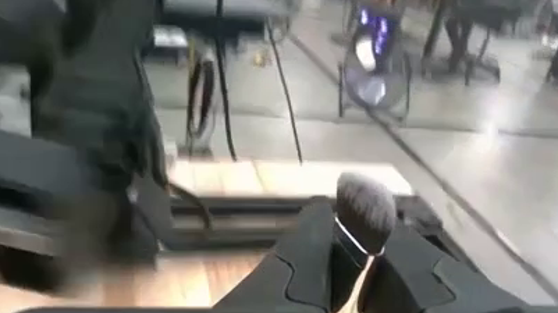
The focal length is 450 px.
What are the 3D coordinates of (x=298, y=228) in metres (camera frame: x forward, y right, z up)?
(0.087, 0.004, -0.014)

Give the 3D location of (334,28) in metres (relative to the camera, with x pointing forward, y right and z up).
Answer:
(4.681, 0.590, 1.352)

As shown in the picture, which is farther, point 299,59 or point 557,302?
point 299,59

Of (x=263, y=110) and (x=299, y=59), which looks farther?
(x=299, y=59)

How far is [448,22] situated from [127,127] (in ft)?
15.38

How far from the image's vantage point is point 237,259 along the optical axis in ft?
1.46

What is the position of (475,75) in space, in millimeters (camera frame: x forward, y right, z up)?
(4753, 2129, 875)

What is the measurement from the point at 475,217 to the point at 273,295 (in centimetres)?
252.3

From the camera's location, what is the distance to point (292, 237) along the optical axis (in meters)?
0.08

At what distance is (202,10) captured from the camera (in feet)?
2.64

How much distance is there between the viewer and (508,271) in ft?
6.58

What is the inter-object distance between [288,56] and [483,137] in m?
1.85

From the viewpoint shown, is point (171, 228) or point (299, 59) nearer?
point (171, 228)

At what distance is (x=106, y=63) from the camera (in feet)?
1.19

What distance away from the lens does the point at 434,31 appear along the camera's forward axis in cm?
449.2

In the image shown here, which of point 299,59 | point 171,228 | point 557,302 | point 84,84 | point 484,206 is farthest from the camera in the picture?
point 299,59

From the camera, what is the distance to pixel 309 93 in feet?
11.24

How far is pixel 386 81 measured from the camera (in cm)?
326.8

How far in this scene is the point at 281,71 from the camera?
3.75 metres

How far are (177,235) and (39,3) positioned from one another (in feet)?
0.90

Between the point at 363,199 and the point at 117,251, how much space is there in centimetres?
36.2

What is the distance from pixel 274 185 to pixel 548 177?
2.99 meters

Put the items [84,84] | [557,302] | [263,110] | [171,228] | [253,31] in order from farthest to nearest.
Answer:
[263,110]
[557,302]
[253,31]
[171,228]
[84,84]
